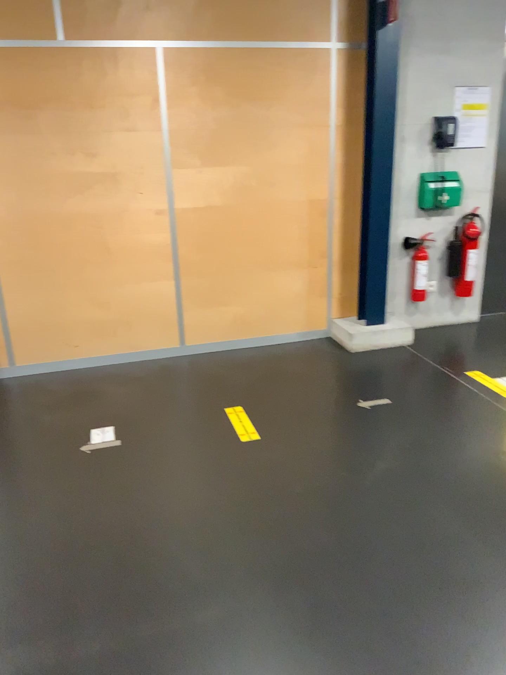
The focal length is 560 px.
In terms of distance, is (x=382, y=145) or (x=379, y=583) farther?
(x=382, y=145)

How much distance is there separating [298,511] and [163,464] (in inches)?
29.0

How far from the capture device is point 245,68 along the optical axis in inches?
143

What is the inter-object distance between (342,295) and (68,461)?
2.40 m

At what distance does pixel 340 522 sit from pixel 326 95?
283 cm

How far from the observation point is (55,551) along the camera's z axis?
215cm

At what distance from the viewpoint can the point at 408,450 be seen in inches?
109

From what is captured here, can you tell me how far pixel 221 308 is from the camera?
4.09m

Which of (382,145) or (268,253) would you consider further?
(268,253)

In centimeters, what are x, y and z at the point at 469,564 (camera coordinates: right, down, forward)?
(78, 84, 202)

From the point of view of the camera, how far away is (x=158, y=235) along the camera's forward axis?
3.81m

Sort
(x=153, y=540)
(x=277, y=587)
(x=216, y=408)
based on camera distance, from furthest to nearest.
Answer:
1. (x=216, y=408)
2. (x=153, y=540)
3. (x=277, y=587)

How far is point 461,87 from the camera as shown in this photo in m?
3.97

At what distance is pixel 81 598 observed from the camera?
192cm

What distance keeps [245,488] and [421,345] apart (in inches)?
83.4

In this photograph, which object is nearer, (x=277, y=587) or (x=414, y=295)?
(x=277, y=587)

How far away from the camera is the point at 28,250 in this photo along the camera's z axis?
11.9ft

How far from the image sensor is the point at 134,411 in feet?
10.7

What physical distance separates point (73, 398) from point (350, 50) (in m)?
2.92

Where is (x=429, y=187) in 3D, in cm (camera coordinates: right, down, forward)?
(129, -104, 408)

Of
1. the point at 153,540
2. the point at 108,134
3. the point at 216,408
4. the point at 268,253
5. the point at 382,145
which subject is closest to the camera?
the point at 153,540

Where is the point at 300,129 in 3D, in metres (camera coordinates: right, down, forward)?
(0.33, -1.38, 3.83)

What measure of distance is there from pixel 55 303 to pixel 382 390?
7.29 ft
